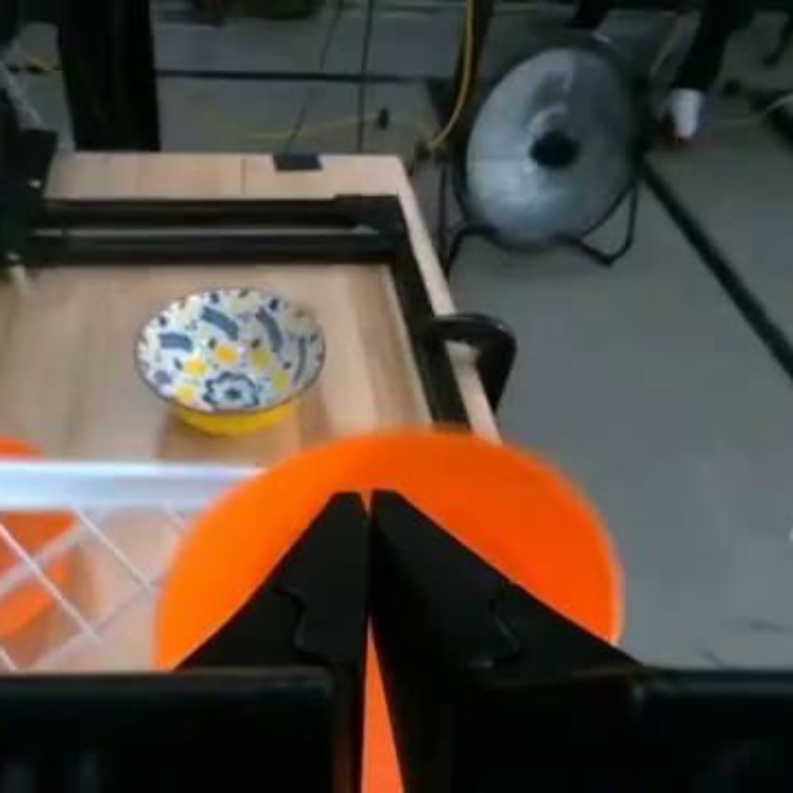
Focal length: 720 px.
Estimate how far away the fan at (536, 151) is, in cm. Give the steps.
True size ≈ 49.5 cm
Edges: (457, 144), (639, 162)
Size in the image = √((639 − 457)² + (162 − 144)²) = 183 px
Distance from the camera = focal length × true size / size in the image = 720 × 49.5 / 183 = 194.8 cm
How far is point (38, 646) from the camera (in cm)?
38.1
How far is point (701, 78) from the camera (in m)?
2.75
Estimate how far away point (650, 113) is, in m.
1.83
